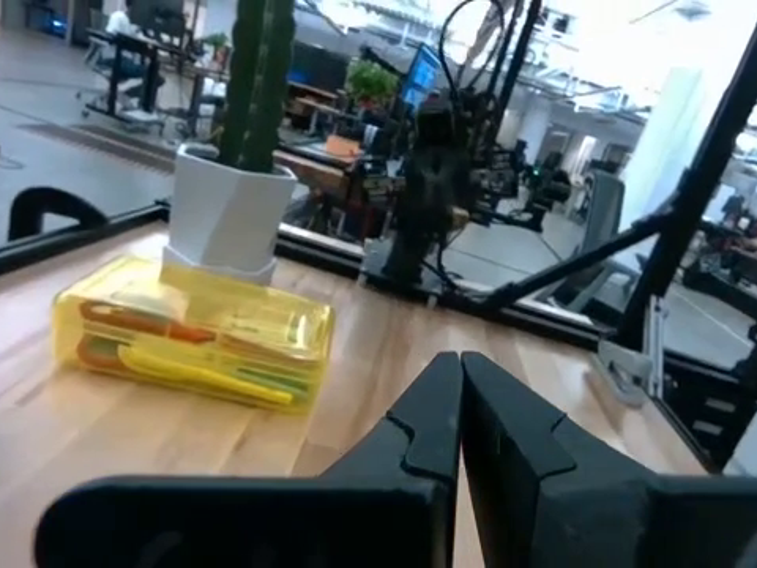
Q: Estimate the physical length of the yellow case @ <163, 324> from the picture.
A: About 0.200 m
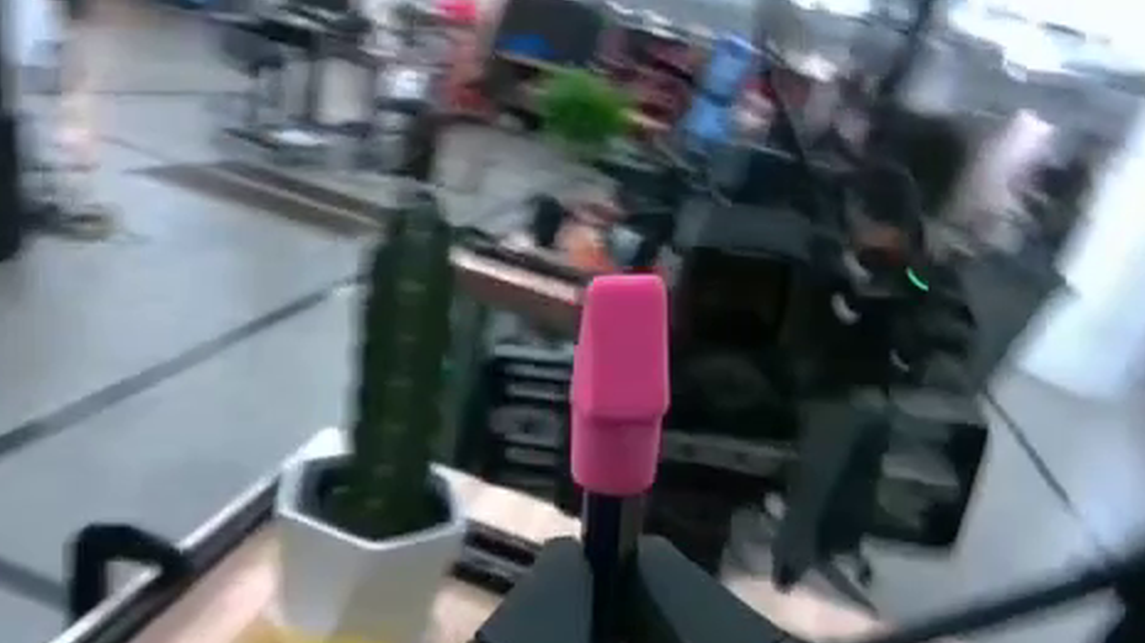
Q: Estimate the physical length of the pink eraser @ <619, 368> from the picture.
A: About 0.025 m
